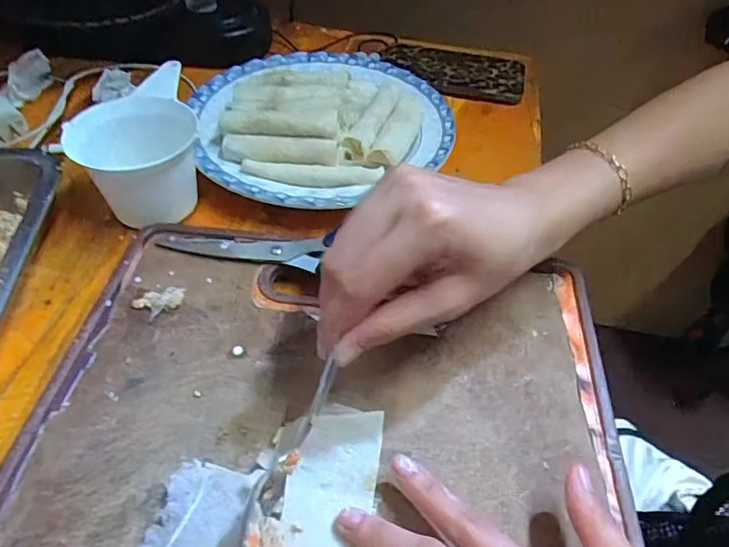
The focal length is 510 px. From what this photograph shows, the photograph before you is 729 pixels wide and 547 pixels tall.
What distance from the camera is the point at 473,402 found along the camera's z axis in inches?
10.85

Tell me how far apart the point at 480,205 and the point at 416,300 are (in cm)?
5.2

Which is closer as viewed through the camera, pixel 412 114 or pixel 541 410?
pixel 541 410

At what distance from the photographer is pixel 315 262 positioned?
332mm

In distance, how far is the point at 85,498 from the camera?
0.24 m

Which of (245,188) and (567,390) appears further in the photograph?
(245,188)

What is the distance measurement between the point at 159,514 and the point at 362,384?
11.3cm

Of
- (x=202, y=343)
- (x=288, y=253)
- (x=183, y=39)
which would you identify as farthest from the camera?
(x=183, y=39)

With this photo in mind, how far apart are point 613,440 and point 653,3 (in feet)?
2.06

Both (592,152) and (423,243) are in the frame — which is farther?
(592,152)

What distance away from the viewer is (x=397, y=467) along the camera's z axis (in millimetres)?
233

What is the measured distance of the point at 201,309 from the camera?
12.28 inches

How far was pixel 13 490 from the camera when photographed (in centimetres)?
23.8

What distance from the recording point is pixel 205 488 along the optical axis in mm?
237

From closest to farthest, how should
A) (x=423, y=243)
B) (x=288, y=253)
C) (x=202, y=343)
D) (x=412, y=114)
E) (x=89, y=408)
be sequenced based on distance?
(x=423, y=243)
(x=89, y=408)
(x=202, y=343)
(x=288, y=253)
(x=412, y=114)

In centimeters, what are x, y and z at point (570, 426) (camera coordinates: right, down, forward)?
(10.7, 8.0, 26.8)

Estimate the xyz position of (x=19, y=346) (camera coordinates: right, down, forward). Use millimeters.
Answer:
(-205, 43, 305)

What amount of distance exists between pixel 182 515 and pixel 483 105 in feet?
1.45

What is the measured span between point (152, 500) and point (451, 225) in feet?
0.60

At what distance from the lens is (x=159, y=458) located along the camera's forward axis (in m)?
0.25

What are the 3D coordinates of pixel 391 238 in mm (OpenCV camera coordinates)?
(11, -14, 212)

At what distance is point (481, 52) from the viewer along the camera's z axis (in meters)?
0.57

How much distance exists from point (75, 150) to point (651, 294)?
1.10 meters
